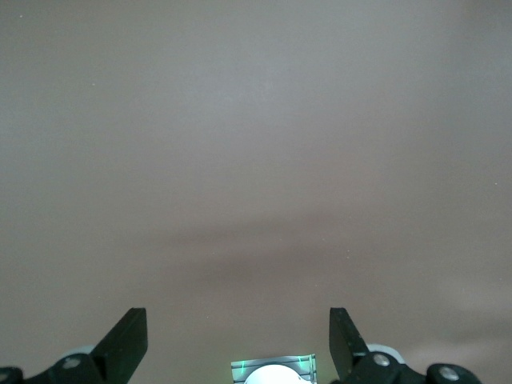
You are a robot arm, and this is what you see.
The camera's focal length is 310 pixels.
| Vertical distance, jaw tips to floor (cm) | 48 |
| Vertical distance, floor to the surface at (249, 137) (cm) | 0 |
